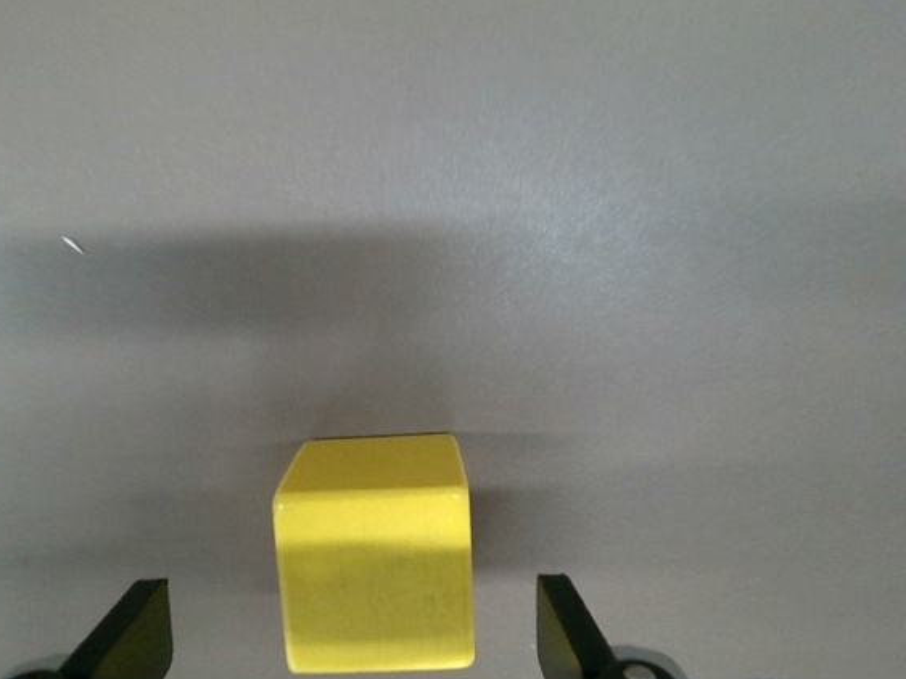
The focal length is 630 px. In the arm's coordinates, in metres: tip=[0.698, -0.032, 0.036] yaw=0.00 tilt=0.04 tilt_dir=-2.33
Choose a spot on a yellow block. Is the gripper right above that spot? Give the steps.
Yellow block: pixel (374, 555)
Going straight down, the gripper lands at: (353, 587)
Gap right in the image ≈ 0.006 m
Gap up in the image ≈ 0.012 m
Image right, in the arm's axes = (cos(yaw), sin(yaw)) = (cos(0.00), sin(0.00)) = (1.000, 0.000)
Image up, in the arm's axes = (-sin(yaw), cos(yaw)) = (0.000, 1.000)
Move = gap right × image right + gap up × image up = 0.006 × (1.000, 0.000) + 0.012 × (0.000, 1.000) = (0.006, 0.012) m
New position = tip + move = (0.698, -0.032) + (0.006, 0.012) = (0.704, -0.020) m
Distance to move = √(0.006² + 0.012²) = 0.013 m
Lined up (within 0.02 m)? 0.013 < 0.02, so yes
